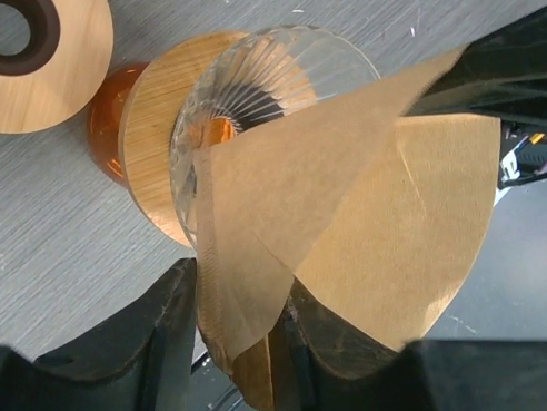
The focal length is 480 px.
The round wooden disc at (17, 93) on the left side of the tool? (yes/no) yes
Along the line the hand is pointing, how far ahead of the fingertips does the round wooden disc at (17, 93) lie, in centimetres? Digits only. 14.3
